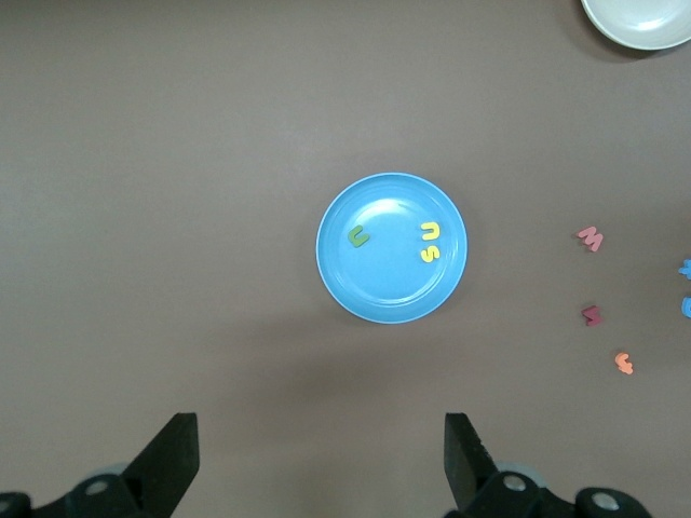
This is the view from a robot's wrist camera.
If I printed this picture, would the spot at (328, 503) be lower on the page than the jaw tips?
Yes.
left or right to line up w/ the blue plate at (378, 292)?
Right.
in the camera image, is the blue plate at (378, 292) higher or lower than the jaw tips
Higher.
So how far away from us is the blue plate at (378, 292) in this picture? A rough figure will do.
Approximately 57 centimeters.
